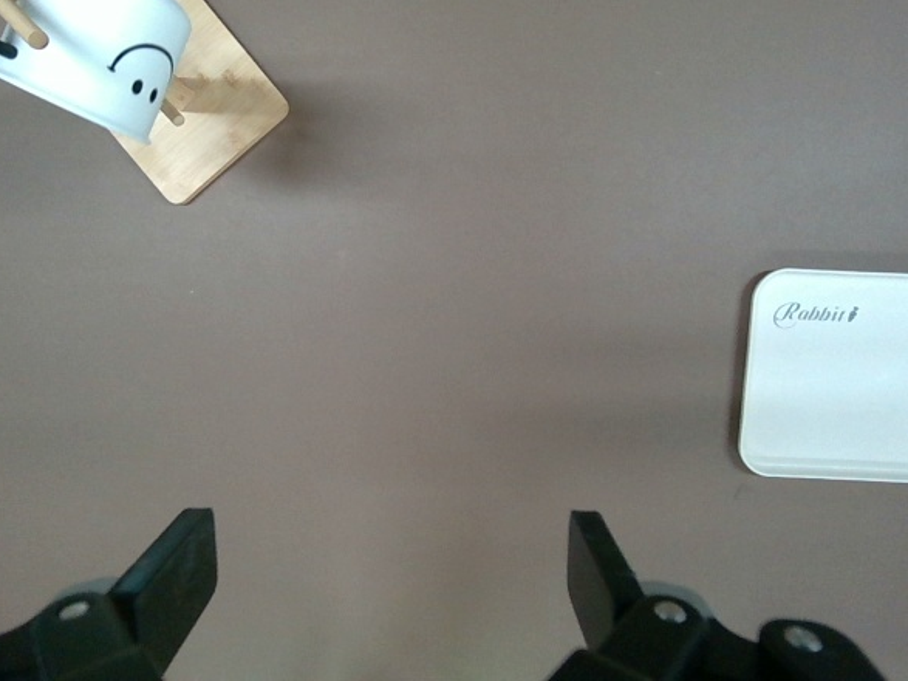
| L/R offset to the cup at 93,31 | Left by 18.0 centimeters |
| camera depth of the cup at 93,31 | 33.4 centimeters |
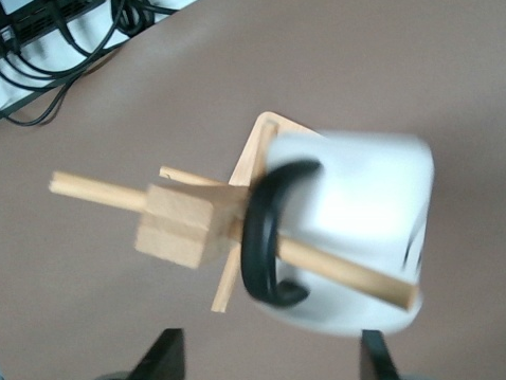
| L/R offset to the cup at 351,234 | Right by 3.4 centimeters |
| camera depth of the cup at 351,234 | 18.3 centimeters |
